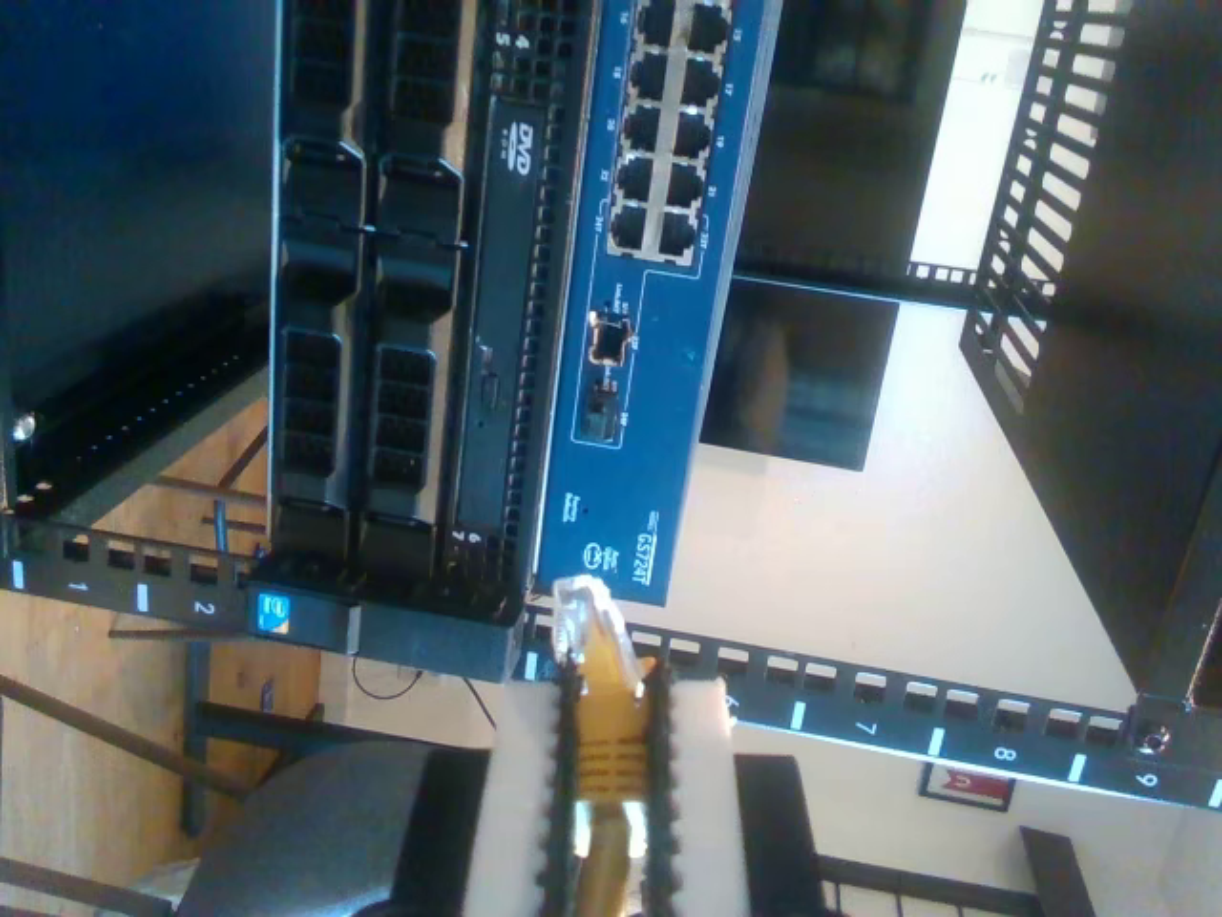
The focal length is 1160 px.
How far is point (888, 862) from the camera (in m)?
3.438
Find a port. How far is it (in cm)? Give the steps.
Position in the image: (613, 329)
Edges: (610, 314), (610, 365)
Apparent size = 365 - 314 = 51 px
Real size ≈ 1.6 cm
Depth = focal length * real size / apparent size = 1160 * 1.6 / 51 = 36.4 cm
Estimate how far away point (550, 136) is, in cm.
32.2
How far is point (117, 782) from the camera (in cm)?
220.7
